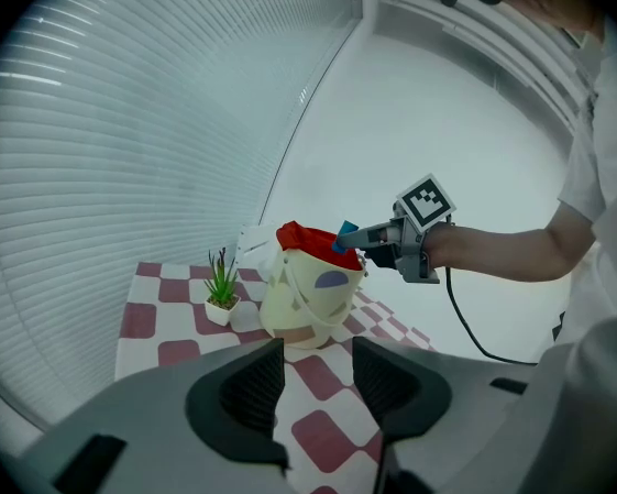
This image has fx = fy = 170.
Measured from the camera, the farther of the blue cylinder block at column 339, row 249 and the point at column 370, row 375 is the blue cylinder block at column 339, row 249.
The point at column 193, row 373 sits 4.6 centimetres from the camera.
The point at column 297, row 117 is at a depth of 73.2 centimetres.
Of the point at column 407, row 292 and the white pot at column 221, row 296, the more remote from the camera is the point at column 407, row 292.
The camera is separated from the point at column 271, row 234 by 99.1 centimetres.
As far as I can tell, the point at column 452, row 385 is 3.2 centimetres from the camera.
